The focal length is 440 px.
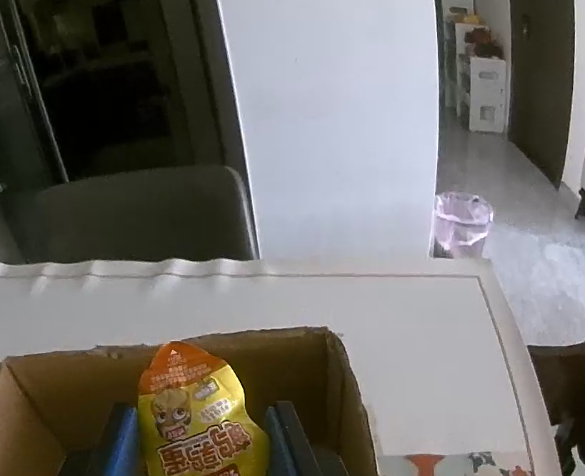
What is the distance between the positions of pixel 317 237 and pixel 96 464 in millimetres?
1404

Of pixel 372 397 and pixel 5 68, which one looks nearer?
pixel 372 397

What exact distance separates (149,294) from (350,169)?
3.010 ft

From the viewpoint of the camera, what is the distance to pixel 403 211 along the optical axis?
141.1 centimetres

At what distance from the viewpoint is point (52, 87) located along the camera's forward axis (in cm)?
144.9

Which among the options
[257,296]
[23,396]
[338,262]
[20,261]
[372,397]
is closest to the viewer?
[23,396]

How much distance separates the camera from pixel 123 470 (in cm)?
8.3

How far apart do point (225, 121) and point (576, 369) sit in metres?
1.103

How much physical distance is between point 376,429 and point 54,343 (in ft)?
1.285

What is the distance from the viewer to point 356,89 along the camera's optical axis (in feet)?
3.968

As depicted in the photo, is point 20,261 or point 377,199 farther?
point 20,261

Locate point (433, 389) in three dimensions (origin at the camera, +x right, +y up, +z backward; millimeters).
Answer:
(142, -140, -397)

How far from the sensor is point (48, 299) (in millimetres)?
554

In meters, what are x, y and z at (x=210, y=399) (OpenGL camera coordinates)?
(-0.021, -0.042, -0.107)

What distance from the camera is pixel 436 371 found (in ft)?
1.365

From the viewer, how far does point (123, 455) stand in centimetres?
8.5

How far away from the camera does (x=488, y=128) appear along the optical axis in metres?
3.168

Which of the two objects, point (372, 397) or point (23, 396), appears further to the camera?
point (372, 397)

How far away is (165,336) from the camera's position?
481 mm

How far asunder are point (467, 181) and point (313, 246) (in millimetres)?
1440

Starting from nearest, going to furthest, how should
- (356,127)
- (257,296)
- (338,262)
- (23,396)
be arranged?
(23,396), (257,296), (338,262), (356,127)

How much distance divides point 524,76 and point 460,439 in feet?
10.118

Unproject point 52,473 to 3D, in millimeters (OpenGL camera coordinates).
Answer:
(-184, -185, -273)
